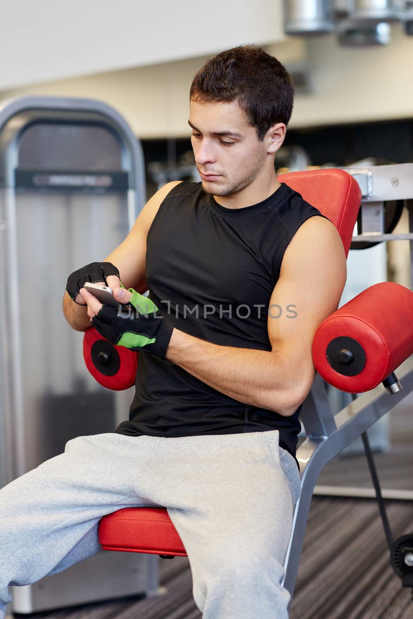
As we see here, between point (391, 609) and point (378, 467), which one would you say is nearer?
point (391, 609)

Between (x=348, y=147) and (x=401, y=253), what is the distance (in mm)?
799

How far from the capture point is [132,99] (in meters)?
3.81

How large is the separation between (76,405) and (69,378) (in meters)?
0.08

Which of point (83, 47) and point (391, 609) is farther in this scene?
point (83, 47)

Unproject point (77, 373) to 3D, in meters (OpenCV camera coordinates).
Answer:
(-0.37, 0.18, 2.02)

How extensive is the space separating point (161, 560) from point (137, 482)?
1216 mm

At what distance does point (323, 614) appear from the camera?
1790 mm

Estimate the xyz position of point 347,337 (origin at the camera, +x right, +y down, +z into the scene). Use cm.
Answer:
(22, 4, 111)

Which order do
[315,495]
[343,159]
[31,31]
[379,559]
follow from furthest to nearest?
[343,159] > [31,31] > [315,495] > [379,559]

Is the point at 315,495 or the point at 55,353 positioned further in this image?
the point at 315,495

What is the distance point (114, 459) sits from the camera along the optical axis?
1217 mm

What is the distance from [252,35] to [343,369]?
8.19 feet

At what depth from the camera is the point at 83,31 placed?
3.37m

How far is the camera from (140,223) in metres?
1.45

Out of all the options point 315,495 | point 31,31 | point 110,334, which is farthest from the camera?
point 31,31

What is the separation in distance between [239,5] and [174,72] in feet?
1.93

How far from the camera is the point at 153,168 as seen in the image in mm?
3840

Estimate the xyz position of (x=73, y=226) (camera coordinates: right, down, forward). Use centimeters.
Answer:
(-38, -23, 200)

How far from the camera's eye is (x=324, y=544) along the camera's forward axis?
7.38ft

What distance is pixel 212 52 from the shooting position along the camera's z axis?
333cm

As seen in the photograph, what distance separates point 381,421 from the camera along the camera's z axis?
3.21 metres

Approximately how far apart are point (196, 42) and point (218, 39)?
4.9 inches
